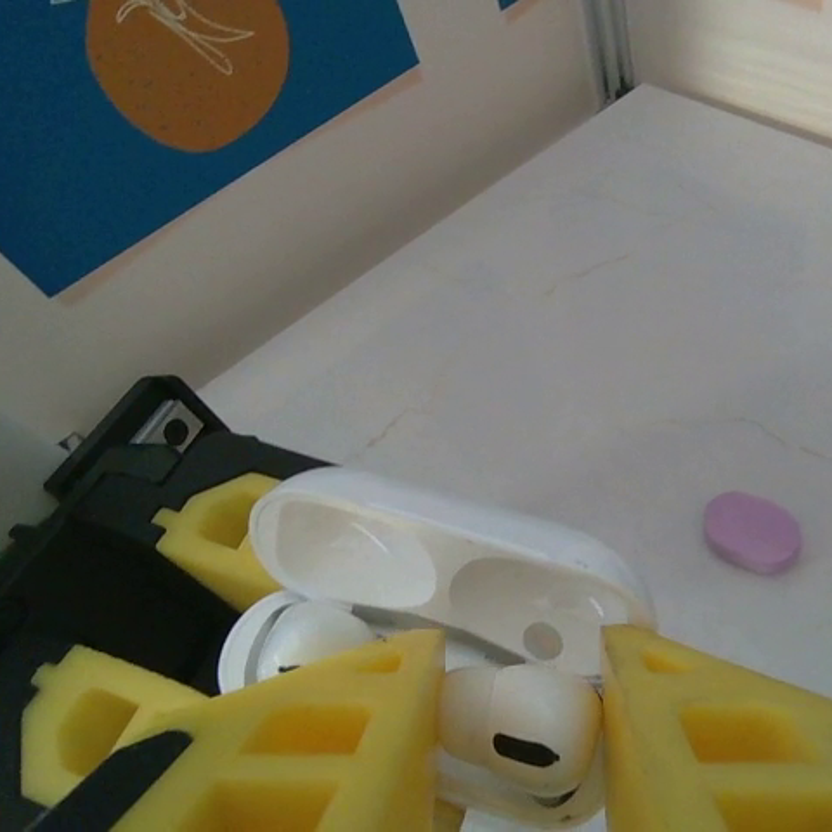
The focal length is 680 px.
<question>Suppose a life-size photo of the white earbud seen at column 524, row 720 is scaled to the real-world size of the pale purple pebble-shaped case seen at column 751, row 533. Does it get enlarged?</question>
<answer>yes</answer>
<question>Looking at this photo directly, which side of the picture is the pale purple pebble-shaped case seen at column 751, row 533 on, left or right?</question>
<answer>right</answer>
